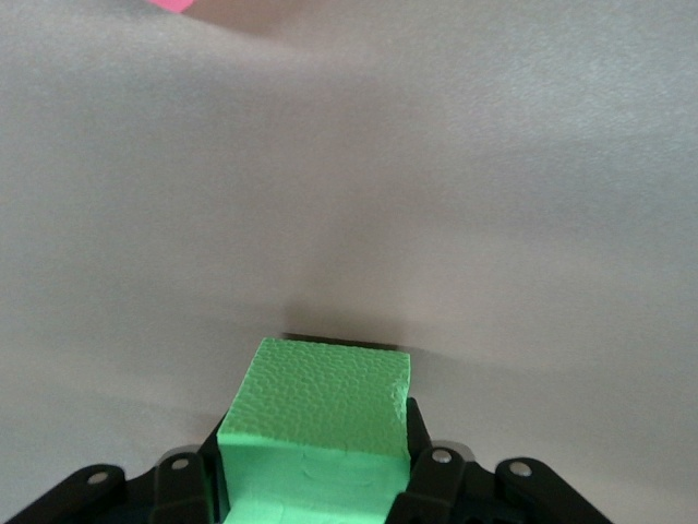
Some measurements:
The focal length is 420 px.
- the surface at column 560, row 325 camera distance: 16.9 cm.
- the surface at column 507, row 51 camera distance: 13.7 cm.
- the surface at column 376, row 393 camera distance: 14.1 cm.
